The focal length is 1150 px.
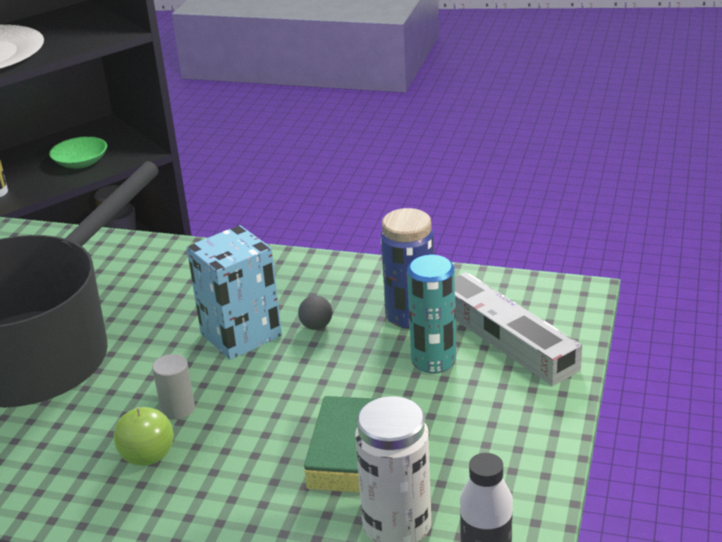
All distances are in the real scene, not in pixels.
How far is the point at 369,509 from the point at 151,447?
0.255 m

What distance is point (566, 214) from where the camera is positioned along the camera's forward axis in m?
3.267

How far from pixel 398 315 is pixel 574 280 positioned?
248 millimetres

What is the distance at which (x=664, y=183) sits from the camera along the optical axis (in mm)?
3385

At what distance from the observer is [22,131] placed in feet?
8.362

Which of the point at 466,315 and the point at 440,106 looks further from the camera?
the point at 440,106

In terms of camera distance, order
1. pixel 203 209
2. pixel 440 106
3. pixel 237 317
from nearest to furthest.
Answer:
pixel 237 317 → pixel 203 209 → pixel 440 106

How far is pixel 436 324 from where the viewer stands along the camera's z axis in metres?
1.295

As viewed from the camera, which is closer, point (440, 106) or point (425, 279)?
point (425, 279)

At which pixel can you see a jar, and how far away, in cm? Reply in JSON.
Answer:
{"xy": [398, 253], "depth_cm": 135.1}

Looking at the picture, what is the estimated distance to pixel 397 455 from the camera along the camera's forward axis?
3.423 ft

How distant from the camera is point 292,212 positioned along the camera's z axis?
336.9cm

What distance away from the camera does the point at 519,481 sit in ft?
3.867

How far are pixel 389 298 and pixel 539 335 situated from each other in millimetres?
191

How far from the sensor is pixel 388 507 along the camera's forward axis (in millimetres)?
1077

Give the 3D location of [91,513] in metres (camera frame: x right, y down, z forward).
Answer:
(-0.276, 0.248, 1.176)

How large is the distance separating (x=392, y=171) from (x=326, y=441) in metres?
2.406

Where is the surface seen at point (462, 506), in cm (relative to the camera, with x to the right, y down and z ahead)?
(9.0, 20.9, 102.2)

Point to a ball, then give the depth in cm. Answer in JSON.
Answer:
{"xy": [315, 312], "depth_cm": 139.7}
